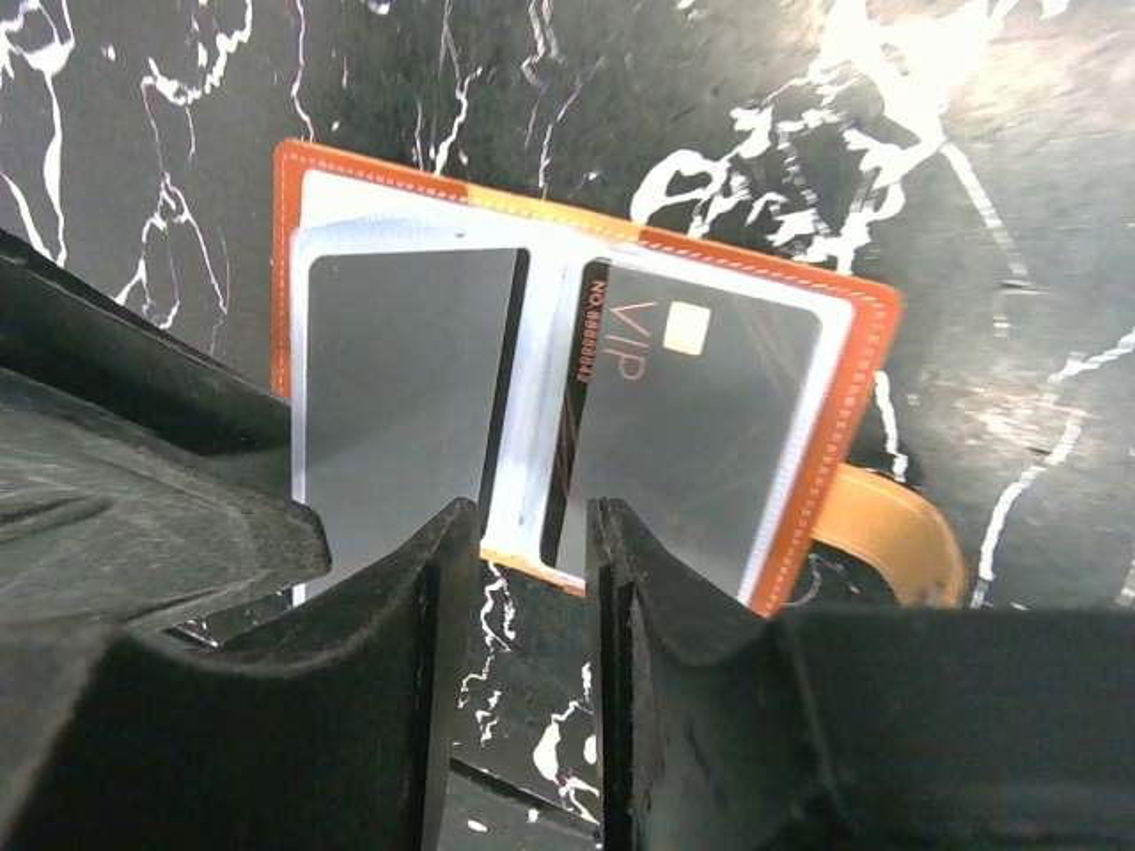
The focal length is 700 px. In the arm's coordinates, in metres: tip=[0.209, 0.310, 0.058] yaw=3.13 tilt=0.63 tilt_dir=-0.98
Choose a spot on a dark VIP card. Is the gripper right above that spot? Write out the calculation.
Dark VIP card: at (687, 373)
Spot straight below the gripper: (581, 457)
Gap right in the picture: about 0.025 m
Gap up in the picture: about 0.025 m
Picture right, in the arm's axes = (cos(yaw), sin(yaw)) = (cos(3.13), sin(3.13)) = (-1.000, 0.012)
Picture up, in the arm's axes = (-sin(yaw), cos(yaw)) = (-0.012, -1.000)
Move = gap right * picture right + gap up * picture up = 0.025 * (-1.000, 0.012) + 0.025 * (-0.012, -1.000) = (-0.025, -0.025) m
Target = tip + move = (0.209, 0.310) + (-0.025, -0.025) = (0.184, 0.285) m
Length of the move = sqrt((-0.025)^2 + (-0.025)^2) = 0.035 m
Lined up (within 0.02 m)? 0.035 >= 0.02, so no
